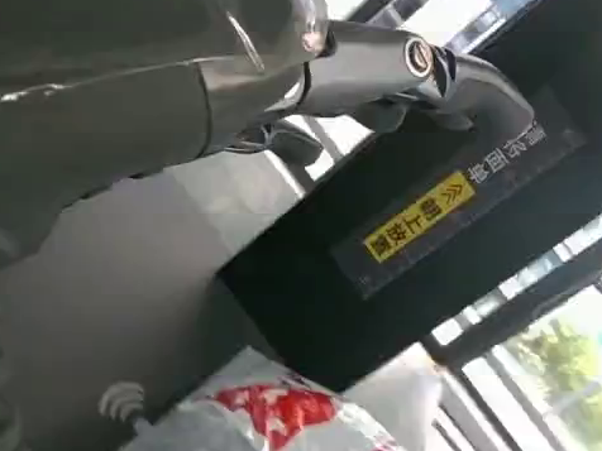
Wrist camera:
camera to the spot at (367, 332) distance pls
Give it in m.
0.451 m
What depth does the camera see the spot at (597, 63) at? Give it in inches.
14.5 in
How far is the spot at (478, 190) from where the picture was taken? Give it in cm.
40.5 cm
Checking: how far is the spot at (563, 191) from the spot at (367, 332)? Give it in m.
0.195 m
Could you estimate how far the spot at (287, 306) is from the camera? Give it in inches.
18.7 in
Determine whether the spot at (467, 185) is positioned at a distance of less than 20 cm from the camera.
no
